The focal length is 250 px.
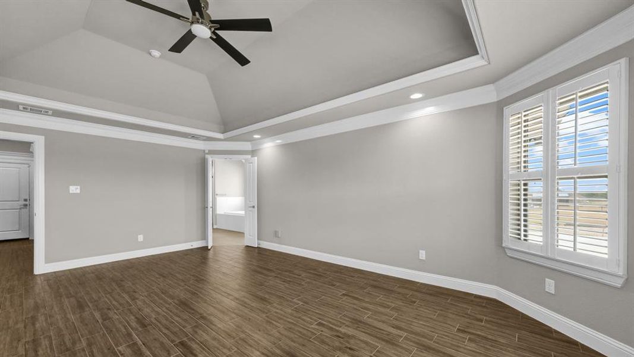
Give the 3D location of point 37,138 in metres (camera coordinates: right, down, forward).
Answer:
(-4.64, -0.67, 4.14)

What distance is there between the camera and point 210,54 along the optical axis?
377 cm

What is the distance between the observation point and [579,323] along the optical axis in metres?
2.21

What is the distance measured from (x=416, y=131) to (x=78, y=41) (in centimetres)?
475

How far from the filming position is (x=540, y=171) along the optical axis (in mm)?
2541

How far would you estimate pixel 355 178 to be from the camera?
441 centimetres

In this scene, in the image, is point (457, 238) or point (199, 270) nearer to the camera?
point (457, 238)

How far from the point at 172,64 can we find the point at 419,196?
4.37 meters

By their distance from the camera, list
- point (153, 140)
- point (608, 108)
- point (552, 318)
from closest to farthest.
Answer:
point (608, 108) → point (552, 318) → point (153, 140)

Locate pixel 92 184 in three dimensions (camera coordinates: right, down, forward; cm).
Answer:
(-422, 11, 469)

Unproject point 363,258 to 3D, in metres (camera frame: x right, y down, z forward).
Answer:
(0.80, 1.37, 4.26)

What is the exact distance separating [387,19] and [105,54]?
12.5 feet

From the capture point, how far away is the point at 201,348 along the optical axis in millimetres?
2166

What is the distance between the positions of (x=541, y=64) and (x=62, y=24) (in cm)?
525

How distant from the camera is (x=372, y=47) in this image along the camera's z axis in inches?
118

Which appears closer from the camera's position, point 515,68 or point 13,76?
point 515,68

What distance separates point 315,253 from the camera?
4953 millimetres

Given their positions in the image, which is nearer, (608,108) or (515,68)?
(608,108)

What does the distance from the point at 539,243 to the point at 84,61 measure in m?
6.07

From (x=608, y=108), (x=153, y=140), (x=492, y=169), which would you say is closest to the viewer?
(x=608, y=108)

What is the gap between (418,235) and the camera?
3.67 meters

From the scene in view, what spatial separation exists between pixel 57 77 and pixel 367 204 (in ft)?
16.3

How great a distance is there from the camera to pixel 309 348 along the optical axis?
7.09 feet
